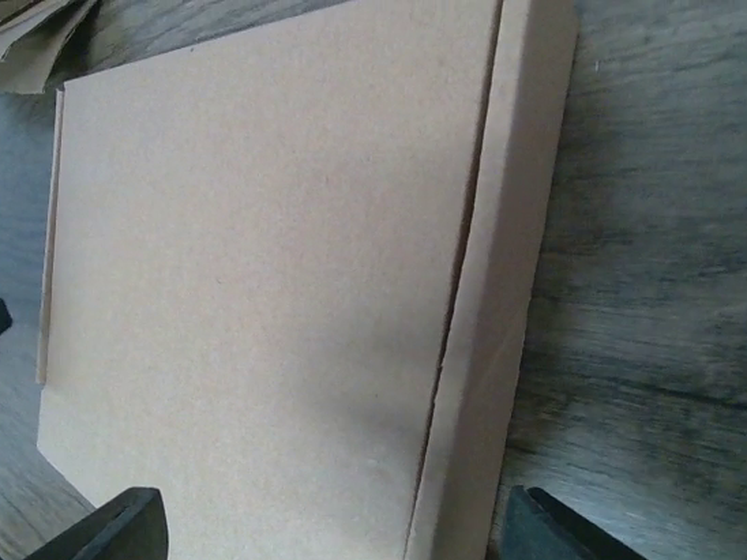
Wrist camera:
### In image space from the wrist cam, does the gripper go up or down toward the box at pixel 299,203?
up

### Give the along-axis distance from the fingertip plane to the box at pixel 299,203.
5.7 cm

### What is the lateral distance, with direction, from the gripper tips to the box at pixel 299,203?
left: 0.9 cm

